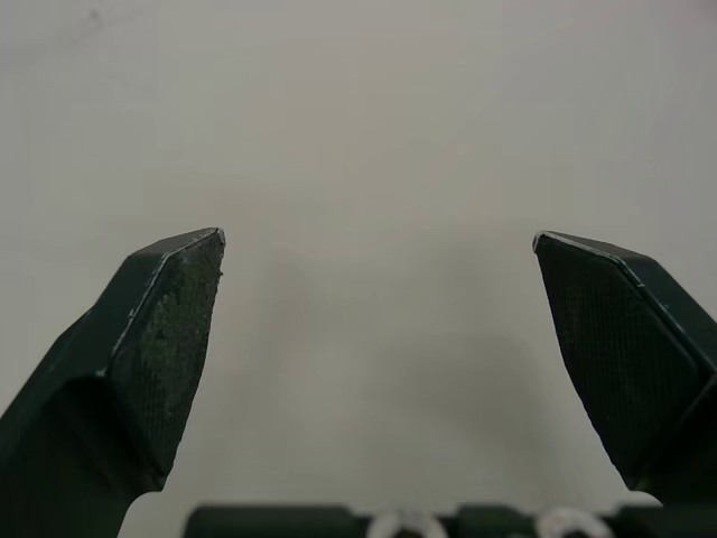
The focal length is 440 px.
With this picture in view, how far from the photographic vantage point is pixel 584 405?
7.8 centimetres

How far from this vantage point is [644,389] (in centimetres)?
6.3

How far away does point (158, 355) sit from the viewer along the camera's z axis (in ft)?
0.212

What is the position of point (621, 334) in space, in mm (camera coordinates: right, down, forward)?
(41, 10, 68)

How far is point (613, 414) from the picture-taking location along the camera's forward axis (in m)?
0.070

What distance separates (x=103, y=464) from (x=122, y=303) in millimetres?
22

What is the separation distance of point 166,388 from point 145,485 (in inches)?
0.61

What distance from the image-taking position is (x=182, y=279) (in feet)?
0.239

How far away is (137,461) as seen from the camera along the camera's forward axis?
6.3cm

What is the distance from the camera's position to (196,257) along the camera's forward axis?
8.0 cm

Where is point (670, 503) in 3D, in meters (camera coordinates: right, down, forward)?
(0.045, 0.034, 0.061)

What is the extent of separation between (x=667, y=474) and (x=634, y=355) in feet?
0.056

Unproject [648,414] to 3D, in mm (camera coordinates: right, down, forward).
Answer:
(43, 21, 63)

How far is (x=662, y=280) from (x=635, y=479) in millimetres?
31

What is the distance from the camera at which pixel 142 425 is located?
0.198ft

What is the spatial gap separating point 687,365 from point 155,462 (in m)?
0.075

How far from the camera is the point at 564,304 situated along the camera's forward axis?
0.281ft
